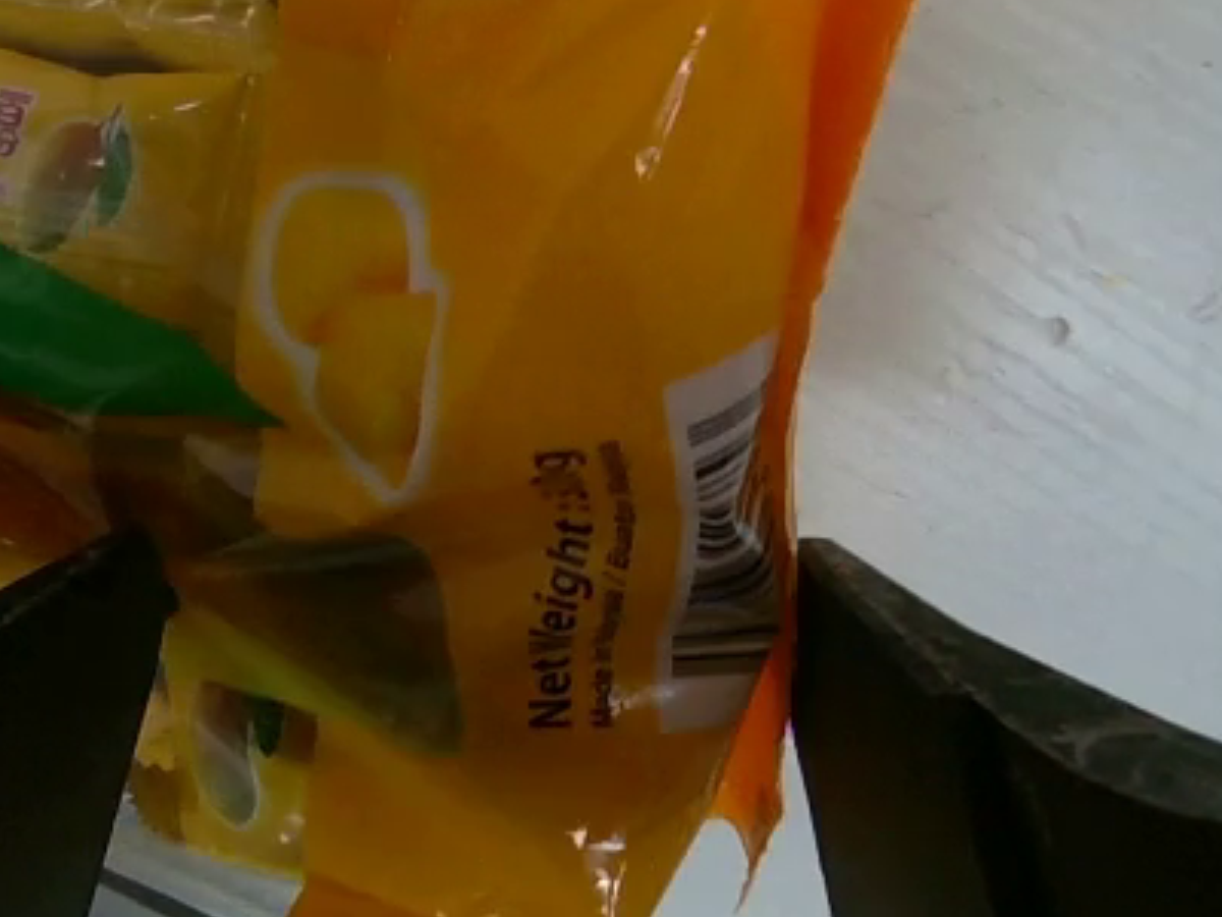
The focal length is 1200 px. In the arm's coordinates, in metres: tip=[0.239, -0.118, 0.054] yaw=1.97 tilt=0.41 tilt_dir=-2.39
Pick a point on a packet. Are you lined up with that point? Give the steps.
Packet: pixel (267, 123)
Spot straight below the gripper: (462, 562)
Error right in the picture ≈ -0.015 m
Error up in the picture ≈ 0.057 m
Picture right, in the arm's axes = (cos(yaw), sin(yaw)) = (cos(1.97), sin(1.97)) = (-0.389, 0.921)
Picture up, in the arm's axes = (-sin(yaw), cos(yaw)) = (-0.921, -0.389)
Move = error right × picture right + error up × picture up = -0.015 × (-0.389, 0.921) + 0.057 × (-0.921, -0.389) = (-0.047, -0.036) m
Target = tip + move = (0.239, -0.118) + (-0.047, -0.036) = (0.192, -0.154) m
Distance to move = √((-0.047)² + (-0.036)²) = 0.059 m
Lined up (within 0.02 m)? 0.059 ≥ 0.02, so no
